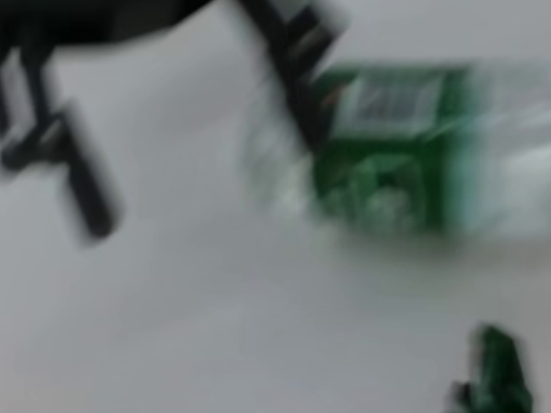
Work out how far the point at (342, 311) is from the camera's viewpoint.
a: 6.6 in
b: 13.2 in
b
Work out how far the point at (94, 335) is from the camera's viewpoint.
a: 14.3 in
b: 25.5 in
a
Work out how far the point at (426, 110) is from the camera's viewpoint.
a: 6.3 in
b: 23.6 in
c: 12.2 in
c
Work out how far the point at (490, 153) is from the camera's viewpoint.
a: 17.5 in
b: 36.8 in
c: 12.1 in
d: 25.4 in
c
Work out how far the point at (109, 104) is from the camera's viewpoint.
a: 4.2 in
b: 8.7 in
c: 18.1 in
c
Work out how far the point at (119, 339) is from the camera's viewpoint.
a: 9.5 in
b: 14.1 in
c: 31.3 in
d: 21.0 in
b
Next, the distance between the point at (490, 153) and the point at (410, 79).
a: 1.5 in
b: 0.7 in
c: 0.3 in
a
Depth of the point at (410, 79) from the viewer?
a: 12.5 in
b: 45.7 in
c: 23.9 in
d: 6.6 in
a
